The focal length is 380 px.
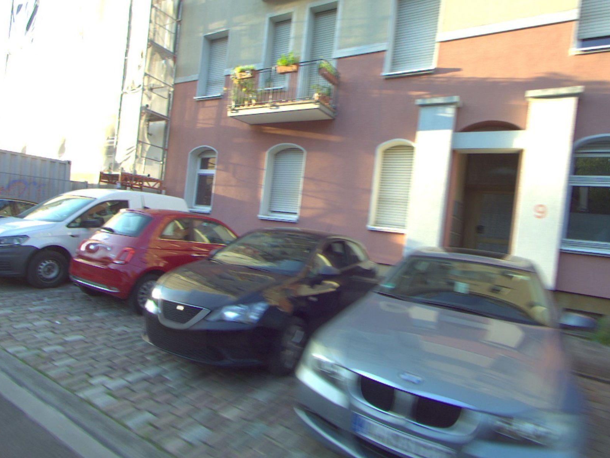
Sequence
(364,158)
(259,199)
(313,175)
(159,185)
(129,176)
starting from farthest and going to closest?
(159,185), (129,176), (259,199), (313,175), (364,158)

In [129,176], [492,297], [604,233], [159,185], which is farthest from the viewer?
[159,185]

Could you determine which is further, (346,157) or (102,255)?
(346,157)

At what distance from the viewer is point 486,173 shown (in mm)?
9674

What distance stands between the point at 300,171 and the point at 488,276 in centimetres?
664

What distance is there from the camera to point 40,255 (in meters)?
6.18

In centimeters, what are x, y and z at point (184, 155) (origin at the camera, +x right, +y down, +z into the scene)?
(-402, -234, 1257)

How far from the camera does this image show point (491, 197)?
9.56m

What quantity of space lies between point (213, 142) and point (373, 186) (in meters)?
5.56

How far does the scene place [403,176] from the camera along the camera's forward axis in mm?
8922

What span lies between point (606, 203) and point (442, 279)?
9.73 metres

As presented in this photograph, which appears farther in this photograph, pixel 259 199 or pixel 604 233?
pixel 259 199

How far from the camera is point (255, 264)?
4.46m

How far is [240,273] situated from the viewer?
12.8ft

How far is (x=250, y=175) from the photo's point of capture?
11.0 meters

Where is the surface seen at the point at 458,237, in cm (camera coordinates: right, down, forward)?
(403, 23, 986)

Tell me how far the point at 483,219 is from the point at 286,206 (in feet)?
17.0

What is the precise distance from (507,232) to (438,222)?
266cm

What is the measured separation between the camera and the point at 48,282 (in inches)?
250

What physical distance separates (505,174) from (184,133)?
972 centimetres

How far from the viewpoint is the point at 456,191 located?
29.5ft

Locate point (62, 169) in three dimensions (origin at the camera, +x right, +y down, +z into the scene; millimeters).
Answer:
(-7212, -1694, 11226)

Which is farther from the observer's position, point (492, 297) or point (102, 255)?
point (102, 255)
